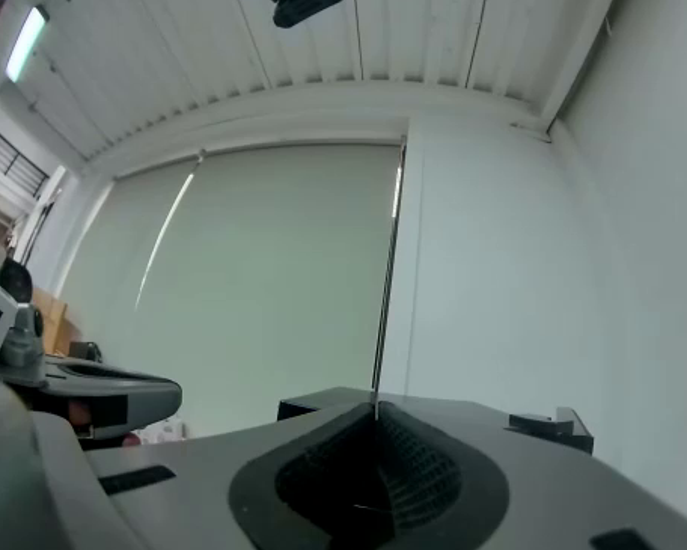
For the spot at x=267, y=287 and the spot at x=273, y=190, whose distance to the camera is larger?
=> The spot at x=273, y=190
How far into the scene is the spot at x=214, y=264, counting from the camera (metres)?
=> 1.42 m
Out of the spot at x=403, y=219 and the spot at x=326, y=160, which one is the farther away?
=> The spot at x=326, y=160
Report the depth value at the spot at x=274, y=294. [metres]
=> 1.25 m
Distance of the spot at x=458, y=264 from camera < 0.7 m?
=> No
